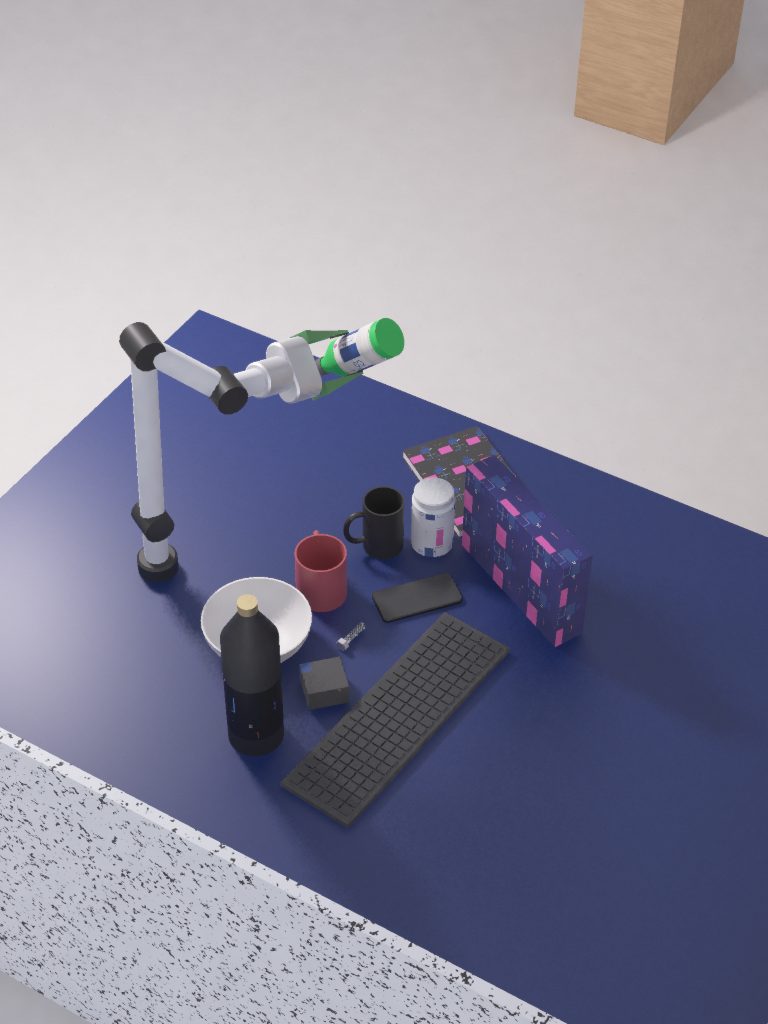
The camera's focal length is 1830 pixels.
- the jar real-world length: 0.14m.
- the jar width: 0.07m.
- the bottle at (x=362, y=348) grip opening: 0.06m.
